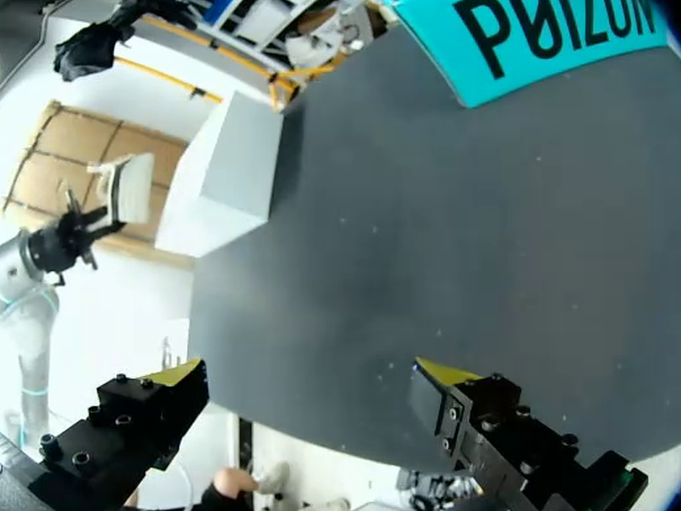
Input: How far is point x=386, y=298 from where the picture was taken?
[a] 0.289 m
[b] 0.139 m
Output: [a]
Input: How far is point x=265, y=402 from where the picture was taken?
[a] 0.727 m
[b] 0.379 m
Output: [b]
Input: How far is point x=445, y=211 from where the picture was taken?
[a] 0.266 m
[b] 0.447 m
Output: [a]
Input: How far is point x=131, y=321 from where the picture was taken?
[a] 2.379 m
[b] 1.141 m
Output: [b]
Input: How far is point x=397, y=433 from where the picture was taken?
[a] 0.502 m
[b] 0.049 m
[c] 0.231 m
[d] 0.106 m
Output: [c]
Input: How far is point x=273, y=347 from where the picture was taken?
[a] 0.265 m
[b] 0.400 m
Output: [b]
